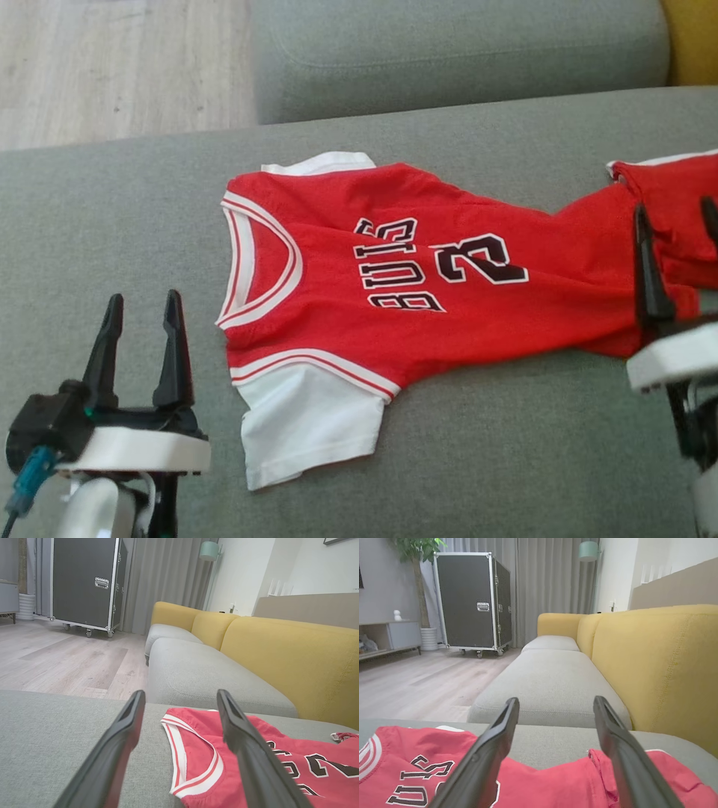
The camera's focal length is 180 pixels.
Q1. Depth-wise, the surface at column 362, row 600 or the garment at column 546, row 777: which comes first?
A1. the garment at column 546, row 777

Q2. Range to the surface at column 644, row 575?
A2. ~147 cm

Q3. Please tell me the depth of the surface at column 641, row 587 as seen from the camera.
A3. ~140 cm

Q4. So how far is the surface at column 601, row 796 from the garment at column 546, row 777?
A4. ~8 cm

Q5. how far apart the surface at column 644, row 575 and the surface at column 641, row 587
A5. ~17 cm

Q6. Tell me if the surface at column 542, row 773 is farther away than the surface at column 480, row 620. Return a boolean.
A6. false

